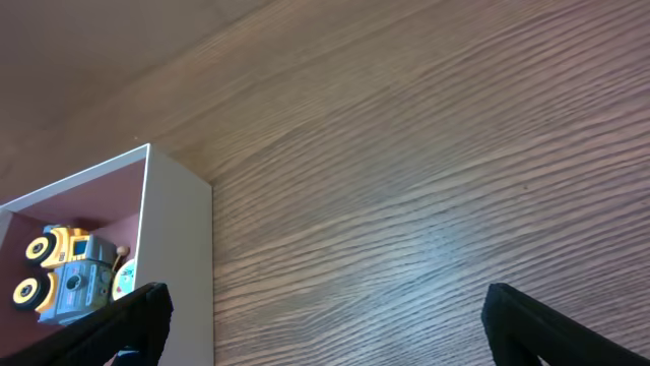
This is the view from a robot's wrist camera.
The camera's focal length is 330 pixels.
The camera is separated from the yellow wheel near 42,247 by 33.1 cm.
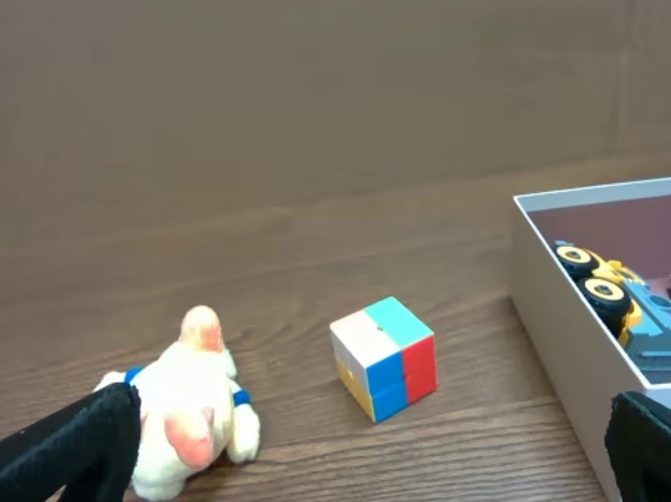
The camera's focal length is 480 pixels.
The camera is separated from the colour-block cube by 29.1 cm.
